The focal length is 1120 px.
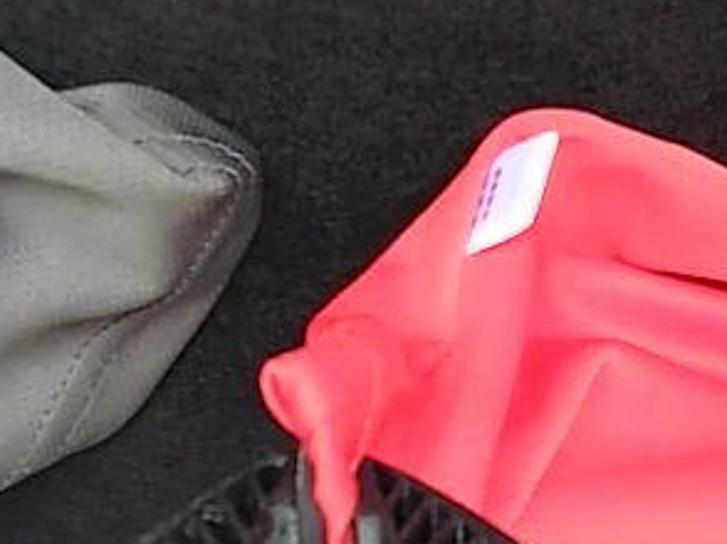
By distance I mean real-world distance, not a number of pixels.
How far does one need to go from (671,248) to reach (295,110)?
7.6cm

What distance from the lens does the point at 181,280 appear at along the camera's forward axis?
0.699 ft

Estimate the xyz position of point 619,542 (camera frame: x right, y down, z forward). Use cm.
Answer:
(4.4, 4.6, 18.8)

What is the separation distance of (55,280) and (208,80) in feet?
0.15

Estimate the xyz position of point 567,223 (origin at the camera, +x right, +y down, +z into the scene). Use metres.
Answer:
(0.034, -0.008, 0.185)

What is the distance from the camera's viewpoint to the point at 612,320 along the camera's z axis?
0.19 m

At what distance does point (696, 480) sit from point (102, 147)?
11.7cm

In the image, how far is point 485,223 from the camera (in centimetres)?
17.7

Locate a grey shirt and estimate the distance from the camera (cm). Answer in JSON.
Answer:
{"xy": [16, 295], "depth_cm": 20.6}

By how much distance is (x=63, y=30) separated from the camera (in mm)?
212

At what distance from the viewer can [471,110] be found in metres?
0.22

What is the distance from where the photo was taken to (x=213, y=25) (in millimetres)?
212

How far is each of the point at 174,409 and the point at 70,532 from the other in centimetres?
3.8

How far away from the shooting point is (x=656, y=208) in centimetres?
18.4

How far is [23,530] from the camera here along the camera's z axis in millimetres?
247
